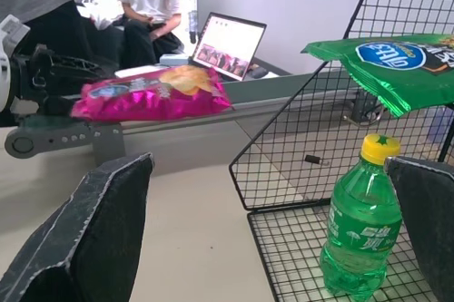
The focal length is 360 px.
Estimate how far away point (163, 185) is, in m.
0.468
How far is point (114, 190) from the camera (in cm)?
7.3
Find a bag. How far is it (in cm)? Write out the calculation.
Location: (152, 94)
Endpoints: (72, 107), (222, 86)
Size in pixels = √((222 - 72)² + (107 - 86)²) = 151 px
Actual size ≈ 19.6 cm
Distance = focal length × actual size / size in pixels = 360 × 19.6 / 151 = 46.7 cm
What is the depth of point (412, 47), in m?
0.298
